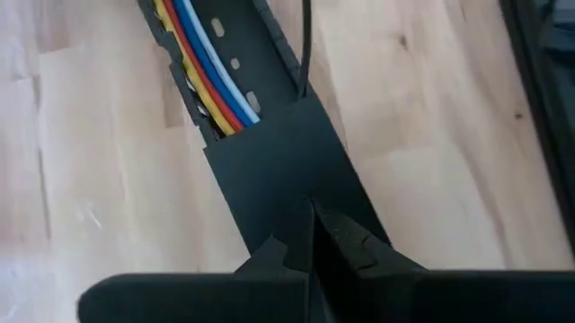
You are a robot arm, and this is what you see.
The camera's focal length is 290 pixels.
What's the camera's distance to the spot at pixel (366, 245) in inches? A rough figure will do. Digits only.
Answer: 3
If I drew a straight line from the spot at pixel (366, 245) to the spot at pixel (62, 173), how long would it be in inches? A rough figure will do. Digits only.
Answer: 7
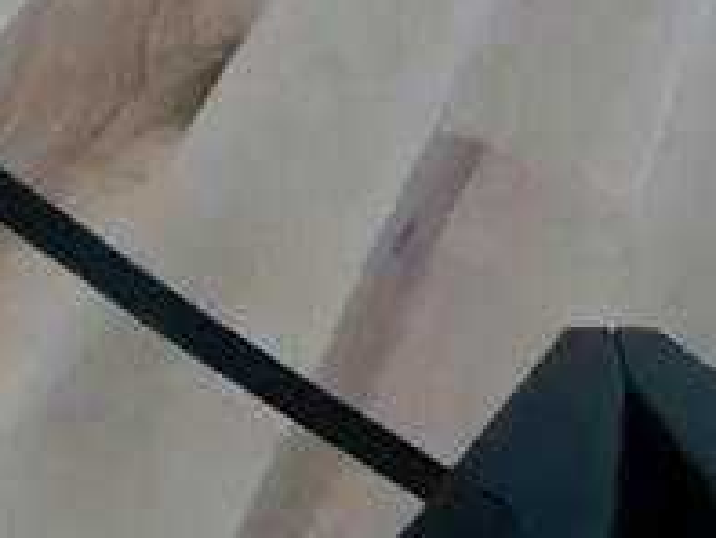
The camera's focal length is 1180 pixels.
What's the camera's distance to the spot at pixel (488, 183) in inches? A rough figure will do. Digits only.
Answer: 9
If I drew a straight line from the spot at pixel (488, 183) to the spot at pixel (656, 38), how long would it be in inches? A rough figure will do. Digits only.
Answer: 2
